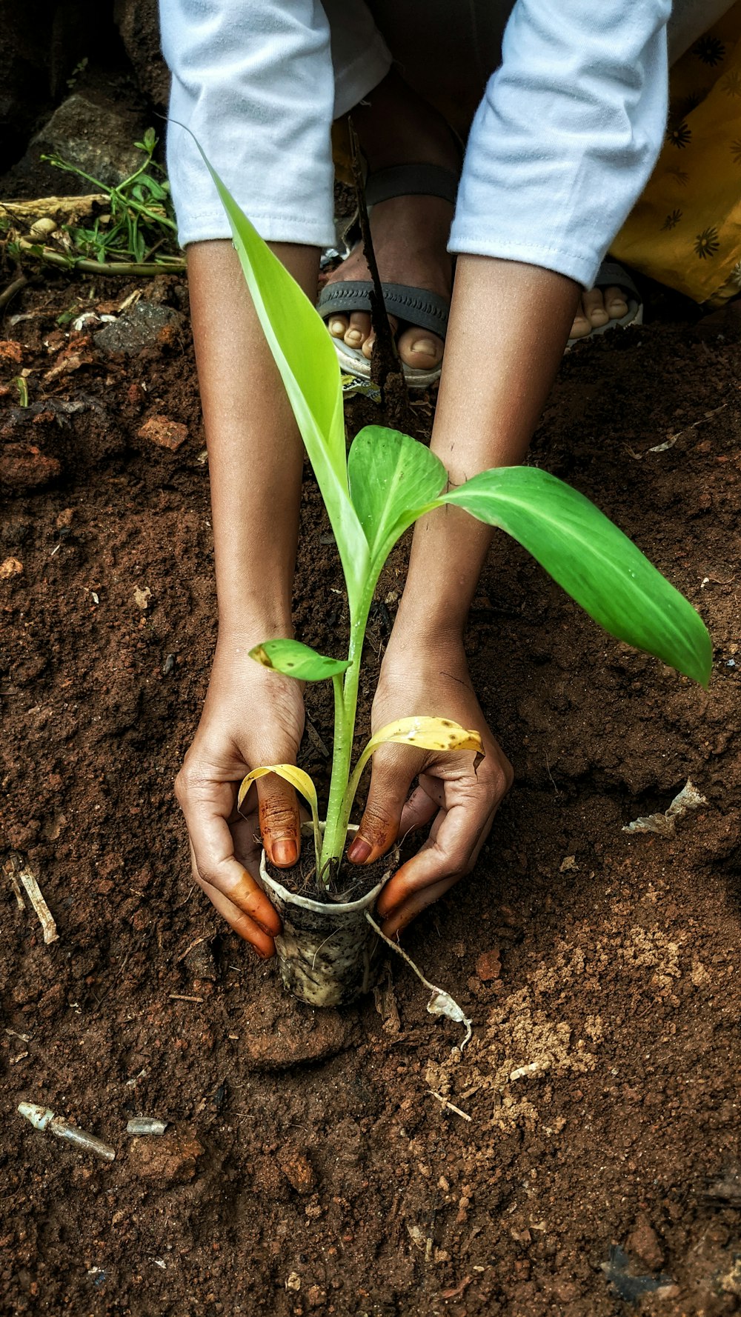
1. Say the depth of the dry stick located at (379, 311). Report lengths in millimeters.
753
2. Does the gap between the lens and the soil-covered pot located at (324, 942) exceed 400 mm?
yes
3. distance camera the sandal located at (393, 294)
Report lengths in millimeters.
901
4. I'd like the distance from the camera to the surface at (495, 1129). Report lengths in millimeters.
643
5. Let me know whether the surface at (567, 72) is farther from the camera than 1000 mm.
no
6. Tell me the distance between the camera and the surface at (708, 169). Report lengths in millimeters.
877
7. Distance of the surface at (586, 651) from the lens? Report lengths in millimeters.
772
